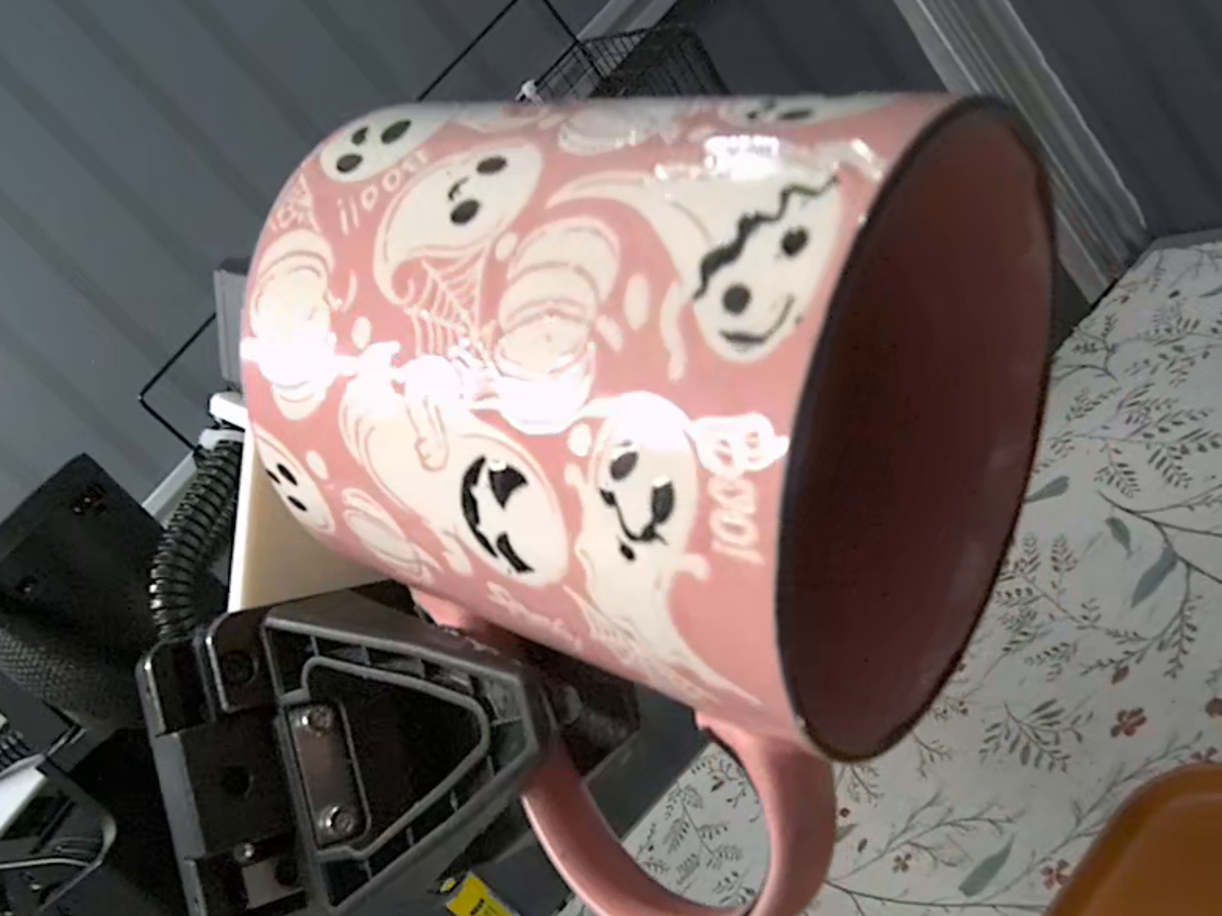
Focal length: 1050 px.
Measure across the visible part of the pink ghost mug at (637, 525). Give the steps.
Real size ≈ 11.3 cm
Edges: (311, 530), (1014, 521)
Size in the image = √((1014 - 311)² + (530 - 521)²) = 703 px
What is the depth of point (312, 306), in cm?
16.0
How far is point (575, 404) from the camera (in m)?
0.127
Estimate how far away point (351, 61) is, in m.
0.690
